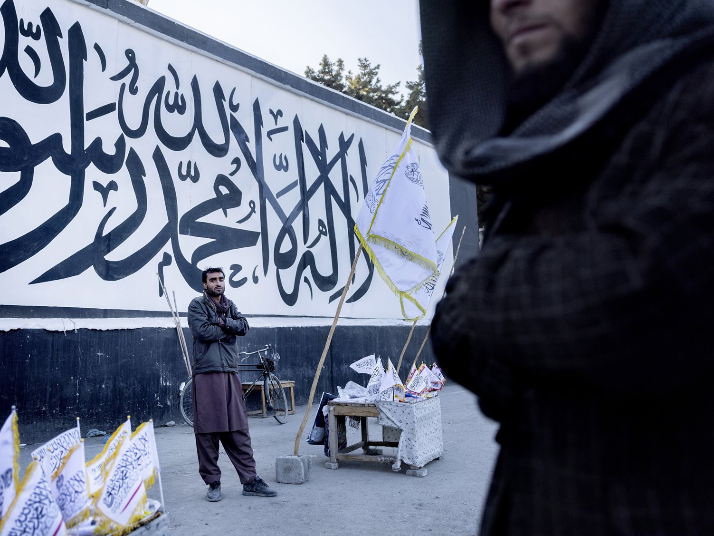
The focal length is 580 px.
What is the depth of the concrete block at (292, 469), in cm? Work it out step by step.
Opposite edges: (275, 469), (309, 469)
True span ≈ 27.9 cm
Apparent span = 309 - 275 = 34 px
Depth = focal length · true span / apparent span = 580 · 27.9 / 34 = 475.9 cm
